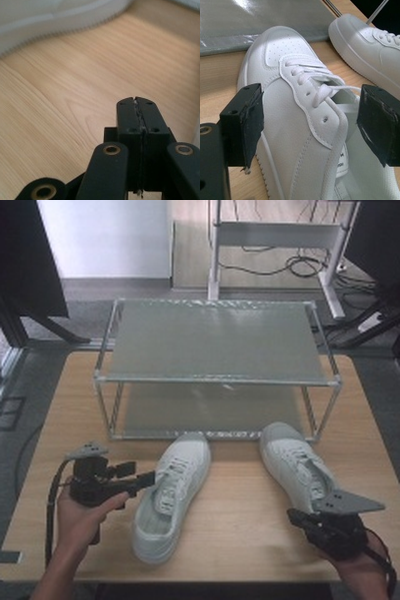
The point at x=73, y=162 vs the point at x=55, y=67, which is nearer the lens?
the point at x=73, y=162
What's the depth to the counter at x=56, y=83? Roughly is fine.
23 centimetres
distance the counter at x=56, y=83 and the point at x=178, y=126
Roughly is fine.
13 centimetres
